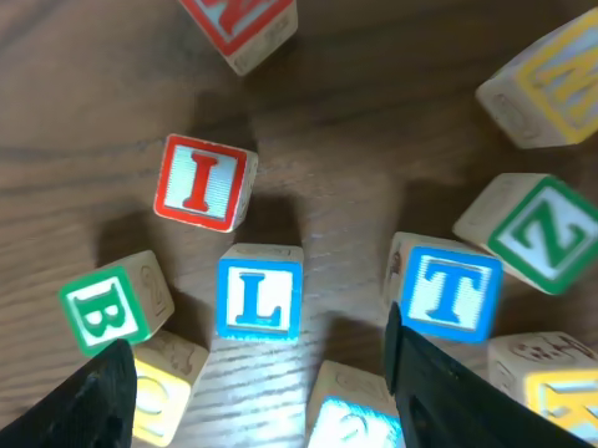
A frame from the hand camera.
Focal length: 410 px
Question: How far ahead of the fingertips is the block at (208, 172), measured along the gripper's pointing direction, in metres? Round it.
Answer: 0.06 metres

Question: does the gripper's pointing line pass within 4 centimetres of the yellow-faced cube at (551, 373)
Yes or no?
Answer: No

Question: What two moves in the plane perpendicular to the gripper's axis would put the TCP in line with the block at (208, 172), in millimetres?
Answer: Left: 16 millimetres and up: 28 millimetres

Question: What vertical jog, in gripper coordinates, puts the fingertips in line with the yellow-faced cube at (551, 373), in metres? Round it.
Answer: Down: 0.03 metres

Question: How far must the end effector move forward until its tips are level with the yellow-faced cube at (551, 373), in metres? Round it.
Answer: 0.03 metres

